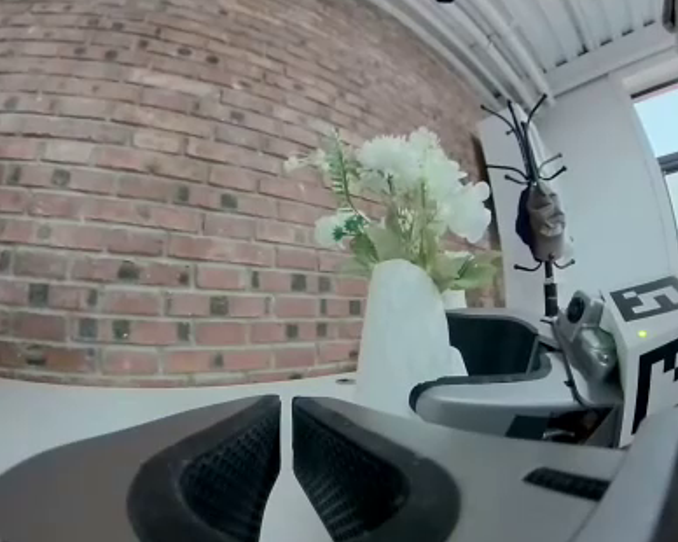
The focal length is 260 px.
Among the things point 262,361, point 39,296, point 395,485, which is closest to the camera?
point 395,485

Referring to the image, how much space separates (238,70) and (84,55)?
402 mm

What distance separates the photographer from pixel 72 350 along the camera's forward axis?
312mm

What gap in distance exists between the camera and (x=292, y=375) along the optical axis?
1.921 feet

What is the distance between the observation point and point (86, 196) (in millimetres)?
347

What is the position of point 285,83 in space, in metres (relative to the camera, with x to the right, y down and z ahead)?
(-0.136, -0.558, 0.669)

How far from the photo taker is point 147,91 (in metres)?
0.426

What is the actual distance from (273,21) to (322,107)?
14.88 inches

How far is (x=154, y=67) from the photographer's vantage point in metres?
0.435

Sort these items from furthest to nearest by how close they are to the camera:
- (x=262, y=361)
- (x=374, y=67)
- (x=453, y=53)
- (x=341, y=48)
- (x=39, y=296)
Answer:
(x=453, y=53) > (x=374, y=67) > (x=341, y=48) > (x=262, y=361) > (x=39, y=296)

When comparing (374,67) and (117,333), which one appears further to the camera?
(374,67)

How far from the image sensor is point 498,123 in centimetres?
132.1

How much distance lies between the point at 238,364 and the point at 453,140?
1.422 metres

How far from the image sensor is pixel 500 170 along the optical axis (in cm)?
132.2

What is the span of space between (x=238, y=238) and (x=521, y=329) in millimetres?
514

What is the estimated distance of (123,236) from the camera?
1.282ft

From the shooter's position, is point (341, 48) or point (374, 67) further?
point (374, 67)

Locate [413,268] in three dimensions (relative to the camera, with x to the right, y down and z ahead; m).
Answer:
(0.051, -0.002, 0.182)

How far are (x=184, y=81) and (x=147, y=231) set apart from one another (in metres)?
0.396

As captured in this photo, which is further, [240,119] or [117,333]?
[240,119]

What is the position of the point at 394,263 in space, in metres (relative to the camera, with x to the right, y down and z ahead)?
(0.038, -0.005, 0.183)

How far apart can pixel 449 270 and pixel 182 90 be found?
26.85 inches

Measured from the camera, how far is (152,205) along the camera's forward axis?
1.411 ft
